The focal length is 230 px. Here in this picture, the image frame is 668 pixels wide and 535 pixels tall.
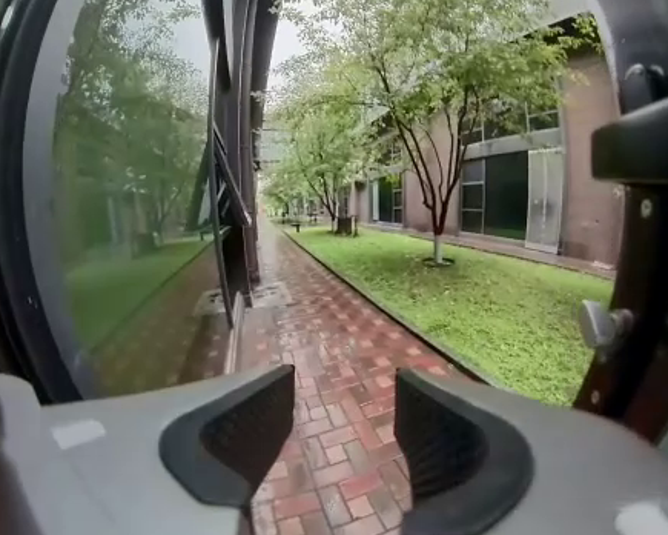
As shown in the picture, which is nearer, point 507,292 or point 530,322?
point 530,322

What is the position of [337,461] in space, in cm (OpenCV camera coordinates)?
(0.6, 94.2, 93.9)

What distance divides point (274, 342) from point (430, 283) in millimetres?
2218

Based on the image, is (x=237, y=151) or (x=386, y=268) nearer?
(x=237, y=151)

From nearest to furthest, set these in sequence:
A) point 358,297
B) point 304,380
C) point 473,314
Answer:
point 304,380 → point 473,314 → point 358,297

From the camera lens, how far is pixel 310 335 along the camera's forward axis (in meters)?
2.108

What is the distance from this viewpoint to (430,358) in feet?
5.424

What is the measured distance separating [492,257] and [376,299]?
118.95 inches

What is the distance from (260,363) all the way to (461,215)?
6.982m

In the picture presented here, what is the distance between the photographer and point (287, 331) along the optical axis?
220.5 centimetres

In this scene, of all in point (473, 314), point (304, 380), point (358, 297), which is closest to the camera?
point (304, 380)

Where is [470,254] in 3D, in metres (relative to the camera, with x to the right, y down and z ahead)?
(2.864, -0.263, 4.410)

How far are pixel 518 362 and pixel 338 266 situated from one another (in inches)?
123.46

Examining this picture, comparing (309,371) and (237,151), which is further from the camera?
(237,151)

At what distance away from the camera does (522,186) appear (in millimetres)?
4467

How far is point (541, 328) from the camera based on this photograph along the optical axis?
1.669 meters

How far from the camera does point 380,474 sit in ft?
2.802

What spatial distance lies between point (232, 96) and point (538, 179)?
6.124 m

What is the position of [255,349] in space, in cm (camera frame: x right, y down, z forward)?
(-67.5, 70.7, 189.6)

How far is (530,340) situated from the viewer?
5.104ft

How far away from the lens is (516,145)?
4.391 metres

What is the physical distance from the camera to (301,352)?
6.098ft

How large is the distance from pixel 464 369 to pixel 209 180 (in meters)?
2.248
